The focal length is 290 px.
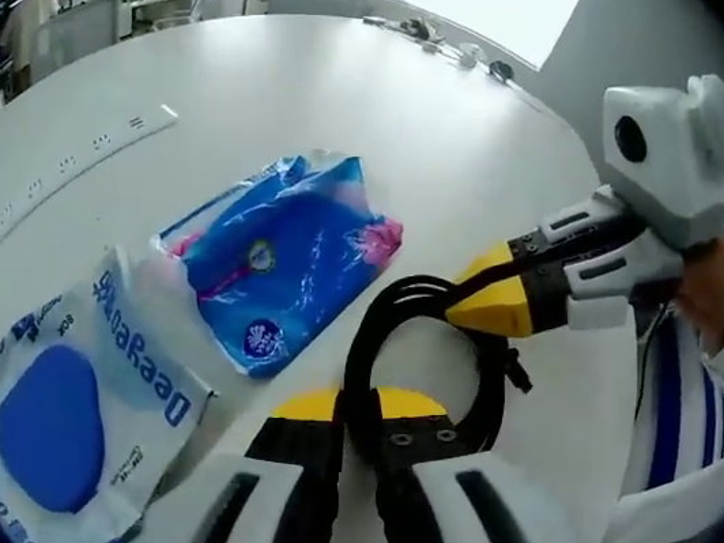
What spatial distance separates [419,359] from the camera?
0.501 feet

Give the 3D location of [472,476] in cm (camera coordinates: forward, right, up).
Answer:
(5.1, 2.6, -4.9)

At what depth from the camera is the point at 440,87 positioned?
47.3 cm

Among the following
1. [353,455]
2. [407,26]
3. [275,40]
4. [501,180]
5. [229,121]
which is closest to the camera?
[353,455]

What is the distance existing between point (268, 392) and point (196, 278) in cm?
6.2

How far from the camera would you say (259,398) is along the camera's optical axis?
0.118 metres

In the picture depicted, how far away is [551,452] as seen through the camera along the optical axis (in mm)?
138

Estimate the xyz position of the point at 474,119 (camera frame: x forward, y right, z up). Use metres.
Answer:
(0.416, 0.195, 0.260)

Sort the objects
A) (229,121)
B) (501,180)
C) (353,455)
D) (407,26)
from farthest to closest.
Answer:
(407,26), (501,180), (229,121), (353,455)

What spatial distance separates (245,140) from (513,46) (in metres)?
2.117

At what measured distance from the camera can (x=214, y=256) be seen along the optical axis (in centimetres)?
11.4

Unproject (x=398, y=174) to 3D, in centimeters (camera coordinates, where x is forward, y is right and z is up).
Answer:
(24.3, 3.2, 8.5)

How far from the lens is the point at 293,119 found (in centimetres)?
25.1

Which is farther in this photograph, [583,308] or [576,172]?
[576,172]

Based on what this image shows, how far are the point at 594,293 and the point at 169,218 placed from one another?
239 millimetres

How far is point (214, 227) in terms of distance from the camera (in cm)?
11.7

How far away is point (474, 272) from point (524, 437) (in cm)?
11.6

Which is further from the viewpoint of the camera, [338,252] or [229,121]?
[229,121]

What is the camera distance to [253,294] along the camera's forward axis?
13.5 cm

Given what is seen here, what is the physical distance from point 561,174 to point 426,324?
0.486 meters

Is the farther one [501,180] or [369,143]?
[501,180]

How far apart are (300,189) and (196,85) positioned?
263 mm

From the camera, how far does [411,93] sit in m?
0.393
